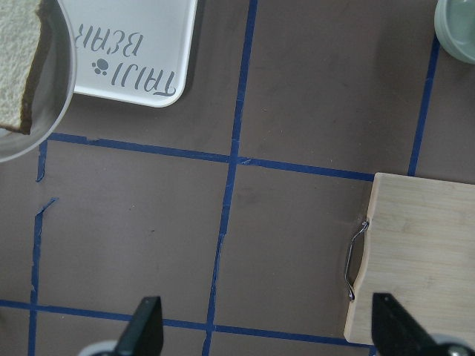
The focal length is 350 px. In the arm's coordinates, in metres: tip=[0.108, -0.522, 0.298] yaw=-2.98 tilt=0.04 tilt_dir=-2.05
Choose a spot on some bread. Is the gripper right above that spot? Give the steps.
Bread: pixel (25, 30)
Where the gripper would land: (243, 203)
Error right in the image ≈ -0.167 m
Error up in the image ≈ 0.166 m
Image right, in the arm's axes = (cos(yaw), sin(yaw)) = (cos(-2.98), sin(-2.98)) = (-0.987, -0.161)
Image up, in the arm's axes = (-sin(yaw), cos(yaw)) = (0.161, -0.987)
Move = error right · image right + error up · image up = -0.167 · (-0.987, -0.161) + 0.166 · (0.161, -0.987) = (0.192, -0.137) m
Target = tip + move = (0.108, -0.522) + (0.192, -0.137) = (0.300, -0.659) m
Length of the move = √(0.192² + (-0.137)²) = 0.236 m
Lined up (within 0.02 m)? 0.236 ≥ 0.02, so no
